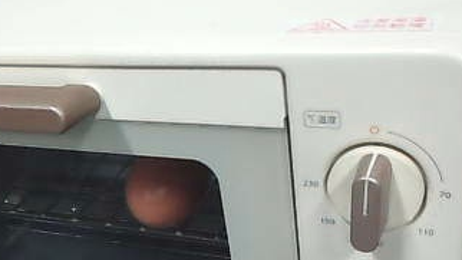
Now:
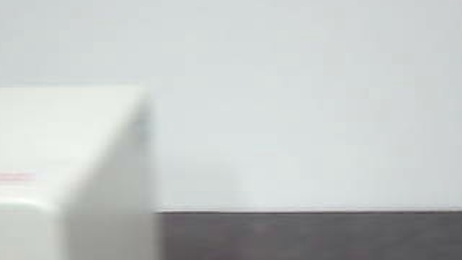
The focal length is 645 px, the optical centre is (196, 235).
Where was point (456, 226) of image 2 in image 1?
out of view
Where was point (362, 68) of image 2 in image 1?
out of view
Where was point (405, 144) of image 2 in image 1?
out of view
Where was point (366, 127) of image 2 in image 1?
out of view
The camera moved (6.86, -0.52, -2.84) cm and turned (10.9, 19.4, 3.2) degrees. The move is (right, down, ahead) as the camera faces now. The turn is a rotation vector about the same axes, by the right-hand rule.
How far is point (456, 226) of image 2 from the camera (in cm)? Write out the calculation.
Same point in image 1: out of view, so can't triangulate
Depth by eye ≈ 70.7 cm
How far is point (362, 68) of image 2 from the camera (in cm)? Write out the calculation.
Same point in image 1: out of view, so can't triangulate
Depth by eye ≈ 68.1 cm
